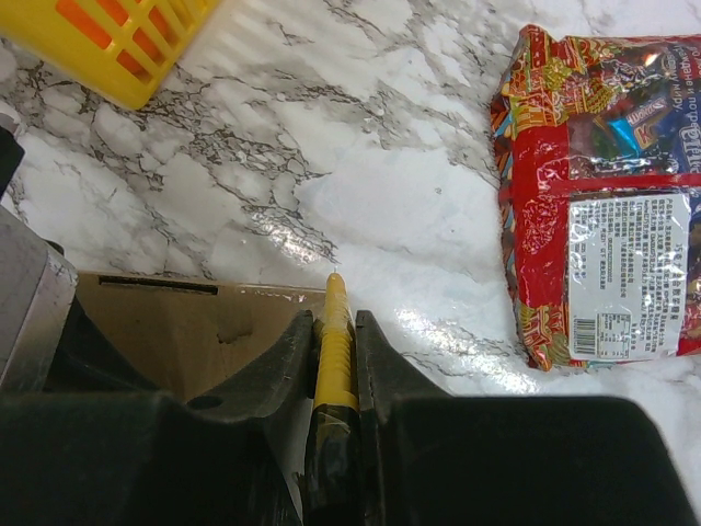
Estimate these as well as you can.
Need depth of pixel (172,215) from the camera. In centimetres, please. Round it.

The depth is 28 cm.

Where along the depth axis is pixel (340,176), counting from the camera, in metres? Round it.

It's roughly 0.28 m from the lens.

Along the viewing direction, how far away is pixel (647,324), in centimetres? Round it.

Roughly 25 cm.

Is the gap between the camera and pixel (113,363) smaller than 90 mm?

no

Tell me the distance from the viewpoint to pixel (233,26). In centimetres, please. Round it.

About 29 cm.

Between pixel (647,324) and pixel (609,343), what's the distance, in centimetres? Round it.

Best guess: 2 cm.

